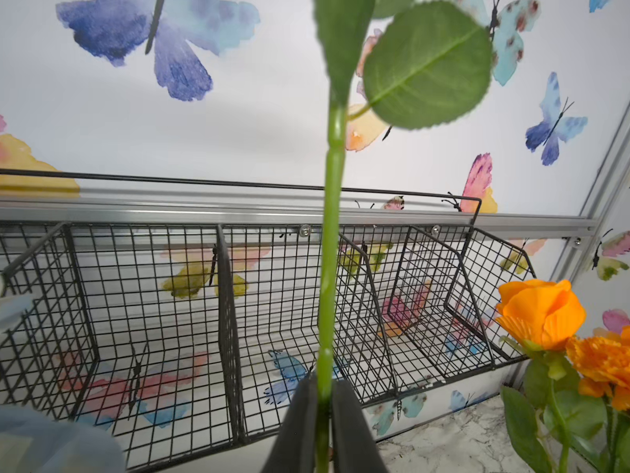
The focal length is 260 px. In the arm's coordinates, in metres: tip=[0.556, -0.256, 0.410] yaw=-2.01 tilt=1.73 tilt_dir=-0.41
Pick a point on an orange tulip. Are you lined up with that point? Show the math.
Orange tulip: pixel (541, 311)
Going straight down, the gripper lands at: (323, 391)
Offset right in the image ≈ 0.185 m
Offset up in the image ≈ 0.118 m
Image right, in the arm's axes = (cos(yaw), sin(yaw)) = (cos(-2.01), sin(-2.01)) = (-0.425, -0.905)
Image up, in the arm's axes = (-sin(yaw), cos(yaw)) = (0.905, -0.425)
Move = offset right × image right + offset up × image up = 0.185 × (-0.425, -0.905) + 0.118 × (0.905, -0.425) = (0.028, -0.218) m
Goal = tip + move = (0.556, -0.256) + (0.028, -0.218) = (0.584, -0.474) m
Distance to move = √(0.028² + (-0.218)²) = 0.220 m
Lined up (within 0.02 m)? 0.220 ≥ 0.02, so no
